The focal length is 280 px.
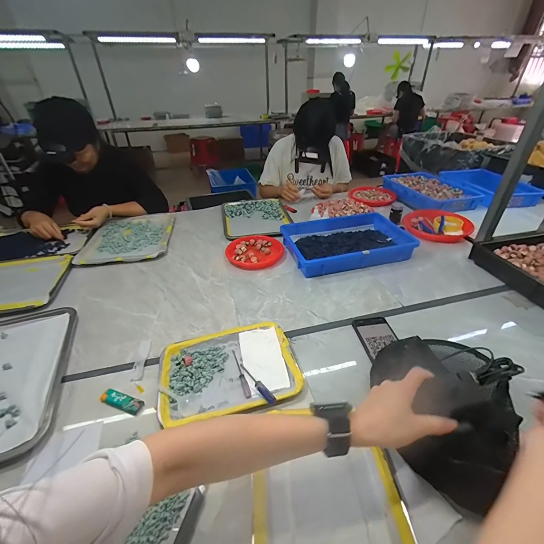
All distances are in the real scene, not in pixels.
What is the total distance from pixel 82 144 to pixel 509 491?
1.675 meters

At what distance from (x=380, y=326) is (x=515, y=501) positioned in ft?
1.272

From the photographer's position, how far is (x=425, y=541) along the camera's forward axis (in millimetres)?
346

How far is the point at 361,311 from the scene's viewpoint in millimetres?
690

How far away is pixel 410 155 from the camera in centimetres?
202.2

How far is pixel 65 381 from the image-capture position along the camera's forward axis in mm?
565

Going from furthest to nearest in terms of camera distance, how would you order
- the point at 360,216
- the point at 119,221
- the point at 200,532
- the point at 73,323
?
the point at 119,221 > the point at 360,216 > the point at 73,323 > the point at 200,532

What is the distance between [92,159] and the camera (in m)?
1.324

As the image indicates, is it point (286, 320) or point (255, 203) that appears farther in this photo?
point (255, 203)

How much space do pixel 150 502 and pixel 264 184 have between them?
152.0 cm

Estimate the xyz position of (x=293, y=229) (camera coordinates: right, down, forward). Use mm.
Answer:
(77, -148, 986)

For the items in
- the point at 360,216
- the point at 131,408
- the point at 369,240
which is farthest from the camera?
the point at 360,216

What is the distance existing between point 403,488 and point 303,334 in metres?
0.314

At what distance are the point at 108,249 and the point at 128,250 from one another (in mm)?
69

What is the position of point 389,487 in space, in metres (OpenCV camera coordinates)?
(0.159, 0.291, 0.380)

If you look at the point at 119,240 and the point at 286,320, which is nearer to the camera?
the point at 286,320

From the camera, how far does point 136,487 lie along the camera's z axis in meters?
0.242

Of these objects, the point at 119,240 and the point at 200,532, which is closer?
the point at 200,532

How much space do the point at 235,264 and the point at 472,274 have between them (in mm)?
702

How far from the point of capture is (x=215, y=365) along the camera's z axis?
22.27 inches

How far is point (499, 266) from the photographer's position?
2.588ft

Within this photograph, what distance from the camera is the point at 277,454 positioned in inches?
11.78

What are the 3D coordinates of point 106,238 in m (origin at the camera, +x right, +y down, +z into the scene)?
(-0.628, -0.127, 1.070)
